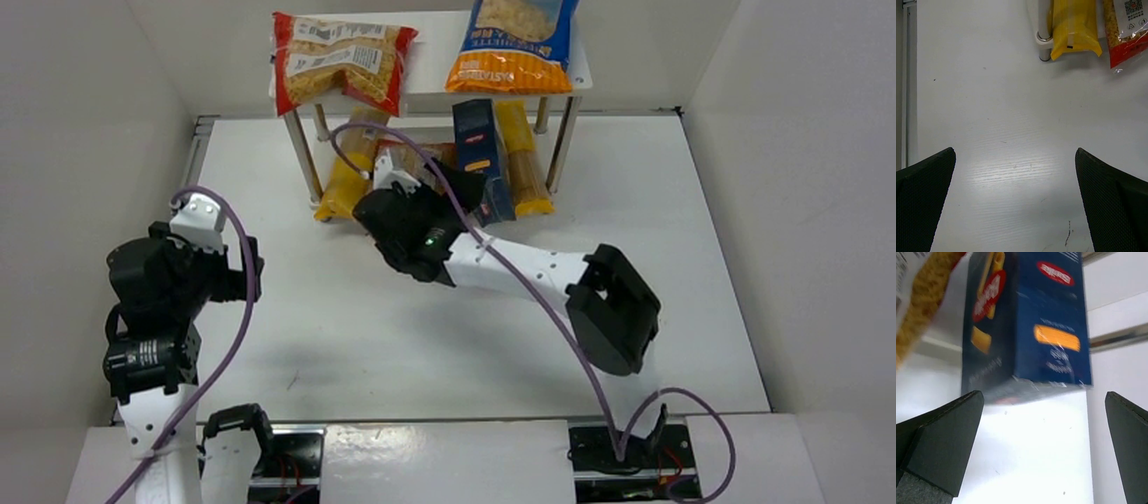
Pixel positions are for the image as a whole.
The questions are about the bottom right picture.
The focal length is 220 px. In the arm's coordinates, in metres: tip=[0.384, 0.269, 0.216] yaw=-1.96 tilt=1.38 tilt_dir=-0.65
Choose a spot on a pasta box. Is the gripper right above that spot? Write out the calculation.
Pasta box: pixel (1027, 319)
Spot straight below the gripper: (909, 420)
Offset right in the image: about -0.013 m (measured parallel to the ground, though from here the point appears right of the landing spot)
Offset up in the image: about 0.056 m
Image right, in the arm's axes = (cos(yaw), sin(yaw)) = (cos(-1.96), sin(-1.96)) = (-0.379, -0.925)
Image up, in the arm's axes = (-sin(yaw), cos(yaw)) = (0.925, -0.379)
Move = offset right * image right + offset up * image up = -0.013 * (-0.379, -0.925) + 0.056 * (0.925, -0.379) = (0.057, -0.009) m
New position = tip + move = (0.384, 0.269) + (0.057, -0.009) = (0.441, 0.260) m
Length of the move = sqrt(0.057^2 + (-0.009)^2) = 0.058 m
Lined up (within 0.02 m)? 0.058 >= 0.02, so no
